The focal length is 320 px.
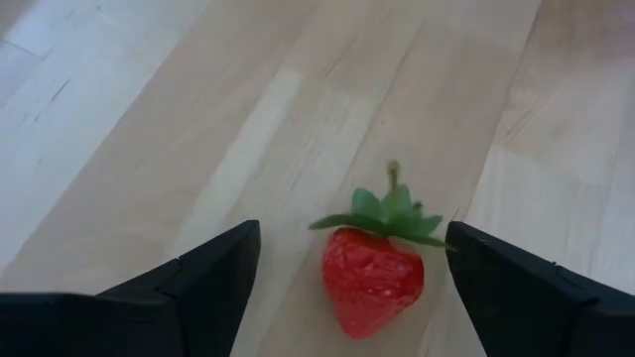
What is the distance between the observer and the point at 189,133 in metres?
0.13

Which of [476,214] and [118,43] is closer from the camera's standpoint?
[476,214]

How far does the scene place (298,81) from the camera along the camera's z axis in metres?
0.14

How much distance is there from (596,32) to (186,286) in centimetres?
19.9

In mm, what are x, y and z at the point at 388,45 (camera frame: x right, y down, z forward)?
(31, -61, 144)

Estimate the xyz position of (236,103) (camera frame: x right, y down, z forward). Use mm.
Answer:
(-35, -32, 133)

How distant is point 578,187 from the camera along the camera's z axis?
0.407 feet

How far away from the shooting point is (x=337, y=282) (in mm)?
95

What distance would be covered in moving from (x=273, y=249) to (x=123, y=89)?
0.305ft

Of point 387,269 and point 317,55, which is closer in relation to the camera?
point 387,269

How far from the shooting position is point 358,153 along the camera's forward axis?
0.416 feet

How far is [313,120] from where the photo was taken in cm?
13.1

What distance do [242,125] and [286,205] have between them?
0.125 ft

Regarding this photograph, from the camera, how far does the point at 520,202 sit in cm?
12.2

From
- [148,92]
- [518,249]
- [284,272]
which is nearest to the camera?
[518,249]

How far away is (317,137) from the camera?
129 mm

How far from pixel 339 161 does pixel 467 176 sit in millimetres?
50
